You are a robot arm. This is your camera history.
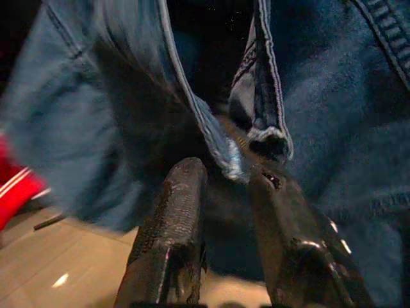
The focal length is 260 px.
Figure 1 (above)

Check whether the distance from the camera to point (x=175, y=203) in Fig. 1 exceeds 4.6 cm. yes
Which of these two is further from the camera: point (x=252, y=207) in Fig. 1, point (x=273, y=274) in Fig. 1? Probably point (x=252, y=207) in Fig. 1.
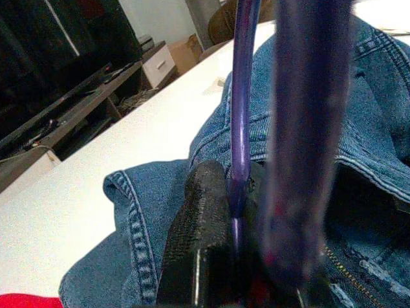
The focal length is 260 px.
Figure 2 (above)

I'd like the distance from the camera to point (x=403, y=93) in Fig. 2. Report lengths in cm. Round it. About 20 cm.
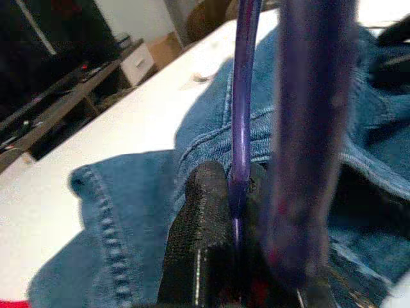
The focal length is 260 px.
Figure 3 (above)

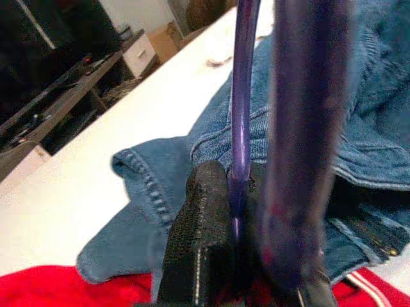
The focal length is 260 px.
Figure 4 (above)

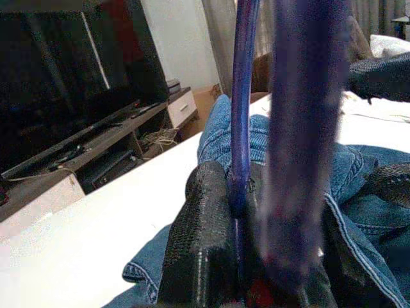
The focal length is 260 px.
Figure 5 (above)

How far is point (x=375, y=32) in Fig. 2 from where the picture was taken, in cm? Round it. Estimated at 21 cm.
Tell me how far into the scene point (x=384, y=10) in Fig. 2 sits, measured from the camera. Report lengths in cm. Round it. I'd estimate 54 cm.
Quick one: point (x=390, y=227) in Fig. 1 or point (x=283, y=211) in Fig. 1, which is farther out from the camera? Point (x=390, y=227) in Fig. 1 is more distant.
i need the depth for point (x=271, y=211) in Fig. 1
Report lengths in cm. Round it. Roughly 7 cm from the viewpoint.
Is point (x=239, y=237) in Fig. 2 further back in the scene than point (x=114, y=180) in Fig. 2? no
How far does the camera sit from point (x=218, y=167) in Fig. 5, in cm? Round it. 8 cm from the camera.
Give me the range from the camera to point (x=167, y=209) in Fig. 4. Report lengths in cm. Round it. It's about 18 cm away.
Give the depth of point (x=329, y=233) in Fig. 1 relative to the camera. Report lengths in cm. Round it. Around 6 cm.
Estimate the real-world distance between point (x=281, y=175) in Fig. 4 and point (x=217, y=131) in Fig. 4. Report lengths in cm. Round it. 8 cm or so.
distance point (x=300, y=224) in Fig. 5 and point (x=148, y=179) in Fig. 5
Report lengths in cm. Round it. Straight line: 58 cm.
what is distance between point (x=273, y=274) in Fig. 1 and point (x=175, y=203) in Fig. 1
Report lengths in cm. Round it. Roughly 3 cm.
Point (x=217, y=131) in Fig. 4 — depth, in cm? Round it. Estimated at 14 cm.
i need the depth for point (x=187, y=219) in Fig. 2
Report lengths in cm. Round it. 6 cm, roughly.
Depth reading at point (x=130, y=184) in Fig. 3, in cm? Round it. 20 cm from the camera.
